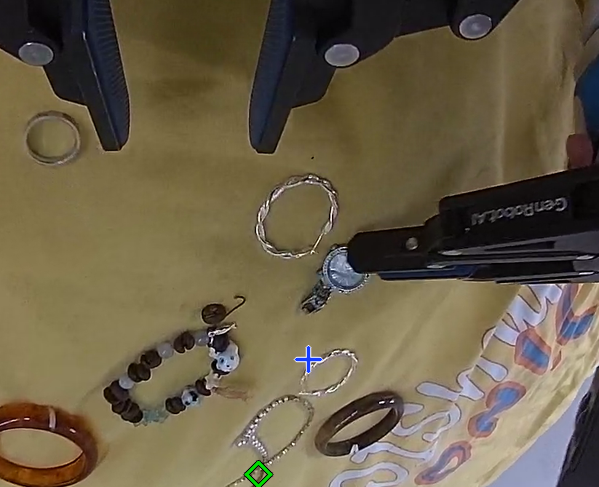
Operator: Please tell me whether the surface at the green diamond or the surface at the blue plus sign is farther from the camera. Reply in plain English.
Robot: The surface at the green diamond is further.
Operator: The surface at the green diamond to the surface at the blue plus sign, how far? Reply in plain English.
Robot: Roughly 128 mm.
